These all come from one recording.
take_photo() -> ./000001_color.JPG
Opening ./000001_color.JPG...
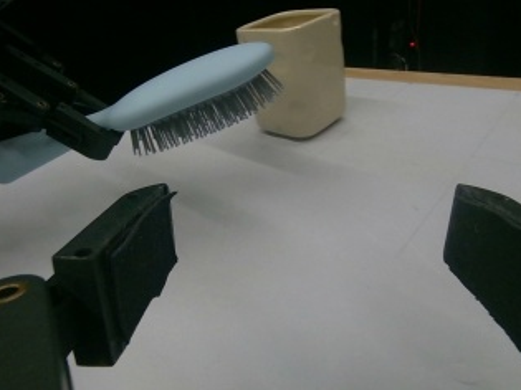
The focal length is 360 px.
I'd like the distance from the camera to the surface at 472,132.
~31.0 centimetres

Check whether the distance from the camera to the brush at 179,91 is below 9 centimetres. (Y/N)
N

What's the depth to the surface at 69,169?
~41.0 centimetres

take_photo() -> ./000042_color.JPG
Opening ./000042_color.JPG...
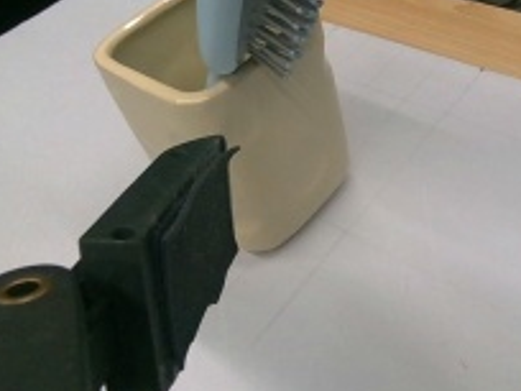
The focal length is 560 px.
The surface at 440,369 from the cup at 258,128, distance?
~12.5 centimetres

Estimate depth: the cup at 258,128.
~23.0 centimetres

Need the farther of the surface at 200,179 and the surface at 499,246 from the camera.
the surface at 499,246

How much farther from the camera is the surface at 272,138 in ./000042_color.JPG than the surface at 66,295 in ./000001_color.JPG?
16.9 centimetres

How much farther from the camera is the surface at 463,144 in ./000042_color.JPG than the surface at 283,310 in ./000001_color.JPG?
10.6 centimetres

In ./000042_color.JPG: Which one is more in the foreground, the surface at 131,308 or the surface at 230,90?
the surface at 131,308

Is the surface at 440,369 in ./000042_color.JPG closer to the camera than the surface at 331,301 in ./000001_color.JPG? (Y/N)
N

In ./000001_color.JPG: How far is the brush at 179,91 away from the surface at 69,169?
~25.6 centimetres

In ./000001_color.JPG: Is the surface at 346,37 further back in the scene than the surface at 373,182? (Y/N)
Y

